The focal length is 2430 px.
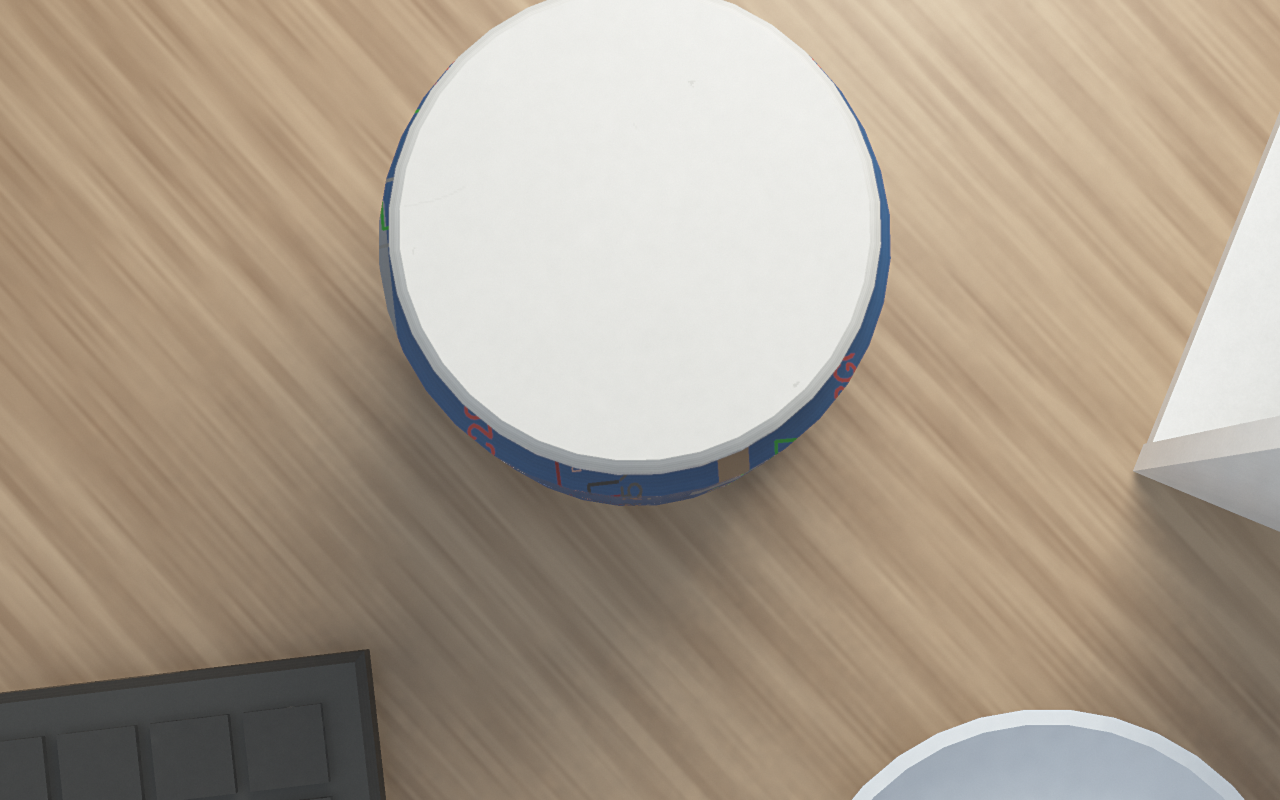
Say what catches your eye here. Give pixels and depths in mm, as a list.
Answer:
- jar (634, 245): 402 mm

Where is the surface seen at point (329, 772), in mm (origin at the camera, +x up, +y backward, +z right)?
(-76, -496, -63)

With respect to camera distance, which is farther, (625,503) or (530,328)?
(625,503)

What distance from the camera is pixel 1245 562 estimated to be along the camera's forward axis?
1.685 ft

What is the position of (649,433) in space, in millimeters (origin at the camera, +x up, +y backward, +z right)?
(-6, -400, 2)

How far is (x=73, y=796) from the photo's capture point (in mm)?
493

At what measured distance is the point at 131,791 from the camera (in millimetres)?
493

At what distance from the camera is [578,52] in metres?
0.404

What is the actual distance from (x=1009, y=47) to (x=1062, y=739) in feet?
0.483

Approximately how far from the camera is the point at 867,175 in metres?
0.404

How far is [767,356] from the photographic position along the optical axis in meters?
0.401

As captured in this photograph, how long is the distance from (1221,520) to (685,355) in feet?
0.541

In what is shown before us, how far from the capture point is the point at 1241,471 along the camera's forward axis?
0.445 m

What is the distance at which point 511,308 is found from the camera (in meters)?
0.402

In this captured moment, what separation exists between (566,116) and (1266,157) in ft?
0.595

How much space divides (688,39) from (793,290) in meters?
0.045

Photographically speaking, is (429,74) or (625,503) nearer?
(625,503)

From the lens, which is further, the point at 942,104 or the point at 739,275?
the point at 942,104
